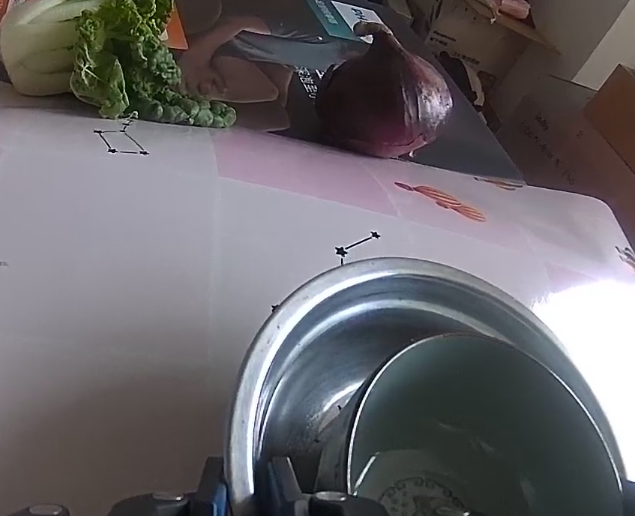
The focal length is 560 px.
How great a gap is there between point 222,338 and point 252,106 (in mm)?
250

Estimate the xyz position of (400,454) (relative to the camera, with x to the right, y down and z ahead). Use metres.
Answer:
(0.029, 0.066, 0.180)

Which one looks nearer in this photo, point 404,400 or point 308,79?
point 404,400

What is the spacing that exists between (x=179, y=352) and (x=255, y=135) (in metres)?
0.19

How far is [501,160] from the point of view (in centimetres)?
51.2

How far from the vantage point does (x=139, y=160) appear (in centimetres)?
25.6

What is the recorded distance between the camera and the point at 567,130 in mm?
873

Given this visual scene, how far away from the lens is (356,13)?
0.63m

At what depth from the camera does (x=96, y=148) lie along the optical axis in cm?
25.1

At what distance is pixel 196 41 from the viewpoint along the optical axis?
453 millimetres

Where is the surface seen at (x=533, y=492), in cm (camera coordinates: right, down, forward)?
(8.1, 8.1, 17.9)

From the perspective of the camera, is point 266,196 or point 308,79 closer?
point 266,196

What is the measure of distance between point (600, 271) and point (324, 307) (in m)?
0.28

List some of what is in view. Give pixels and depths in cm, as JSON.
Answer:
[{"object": "pale green patterned bowl", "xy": [492, 421], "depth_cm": 18.7}, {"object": "leafy cabbage", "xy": [94, 39], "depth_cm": 29.0}, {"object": "red onion", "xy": [387, 103], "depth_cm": 37.8}, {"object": "steel bowl", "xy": [323, 346], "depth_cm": 17.5}]

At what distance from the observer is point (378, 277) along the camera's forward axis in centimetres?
18.4

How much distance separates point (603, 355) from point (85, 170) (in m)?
0.30

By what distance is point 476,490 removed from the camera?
180 mm

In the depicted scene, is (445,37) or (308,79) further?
(445,37)
